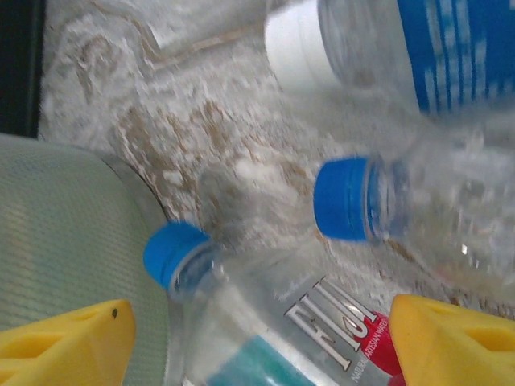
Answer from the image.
Prompt: Split the photo with one vertical cut so the bottle at (440,200) and the cap at (294,43) land in different parts: is the cap at (294,43) in the right or left part?
A: right B: left
Response: B

Prompt: On a slide of this picture viewed from its reverse side, which way from the cap at (294,43) is the bottle at (440,200), left or right?
A: left B: right
Response: A

Prompt: If the gripper ignored the item closer to the image's bottom edge, which of the bottle at (440,200) or the cap at (294,43) would it pick?
A: the bottle B: the cap
Response: B

